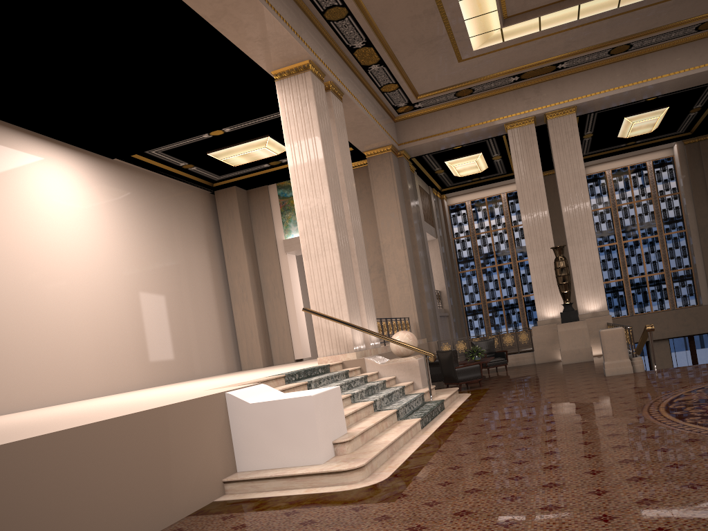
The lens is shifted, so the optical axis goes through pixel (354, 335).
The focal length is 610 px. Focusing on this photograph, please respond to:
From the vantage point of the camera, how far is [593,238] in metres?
15.5

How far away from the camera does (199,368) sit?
16229 millimetres

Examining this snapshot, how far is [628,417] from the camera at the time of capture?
21.4ft

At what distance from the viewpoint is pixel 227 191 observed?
58.7 ft

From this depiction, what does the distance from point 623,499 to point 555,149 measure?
13.7 metres

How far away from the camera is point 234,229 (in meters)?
17.9

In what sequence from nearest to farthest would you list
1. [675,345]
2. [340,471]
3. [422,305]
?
[340,471] → [422,305] → [675,345]

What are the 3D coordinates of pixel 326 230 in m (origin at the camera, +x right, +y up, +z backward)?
(-0.49, 1.87, -10.89)

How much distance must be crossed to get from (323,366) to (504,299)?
15.0 m

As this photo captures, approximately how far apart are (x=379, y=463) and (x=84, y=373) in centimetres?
848

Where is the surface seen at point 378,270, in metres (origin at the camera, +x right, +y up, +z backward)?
(0.70, 1.84, -17.28)

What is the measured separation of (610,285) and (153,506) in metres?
20.8

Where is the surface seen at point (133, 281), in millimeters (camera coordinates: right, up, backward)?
(-5142, 1249, -14178)

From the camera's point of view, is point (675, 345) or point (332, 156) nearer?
point (332, 156)

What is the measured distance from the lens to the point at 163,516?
4932 millimetres

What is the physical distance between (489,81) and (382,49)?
12.5 ft

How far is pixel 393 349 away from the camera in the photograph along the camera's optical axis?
35.4 ft

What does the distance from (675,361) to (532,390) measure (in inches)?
539

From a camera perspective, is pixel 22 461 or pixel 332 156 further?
pixel 332 156

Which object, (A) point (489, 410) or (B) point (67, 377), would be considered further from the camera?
(B) point (67, 377)

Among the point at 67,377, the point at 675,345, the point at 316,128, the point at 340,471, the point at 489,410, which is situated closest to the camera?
the point at 340,471

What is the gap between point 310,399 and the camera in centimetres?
583

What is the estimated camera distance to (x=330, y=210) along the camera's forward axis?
35.6 feet
